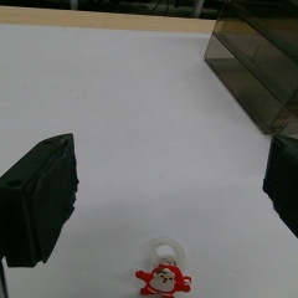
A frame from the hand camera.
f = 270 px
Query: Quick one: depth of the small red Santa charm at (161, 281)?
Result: 138 millimetres
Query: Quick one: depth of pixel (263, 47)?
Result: 243 millimetres
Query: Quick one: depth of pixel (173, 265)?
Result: 138 millimetres
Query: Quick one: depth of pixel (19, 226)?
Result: 70 millimetres
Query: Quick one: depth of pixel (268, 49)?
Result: 238 millimetres
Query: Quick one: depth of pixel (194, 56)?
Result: 335 millimetres
